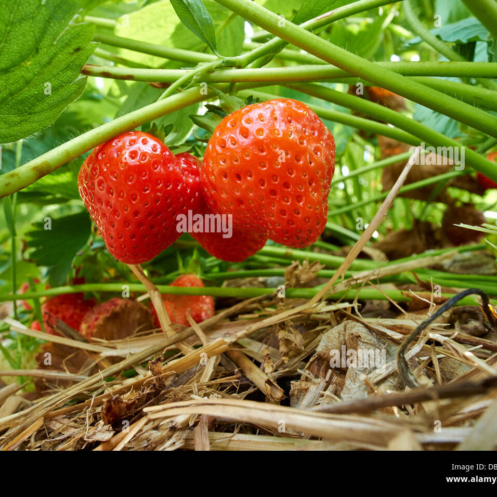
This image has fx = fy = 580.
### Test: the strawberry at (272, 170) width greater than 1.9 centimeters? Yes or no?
Yes

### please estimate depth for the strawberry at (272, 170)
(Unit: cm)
14.8 centimeters

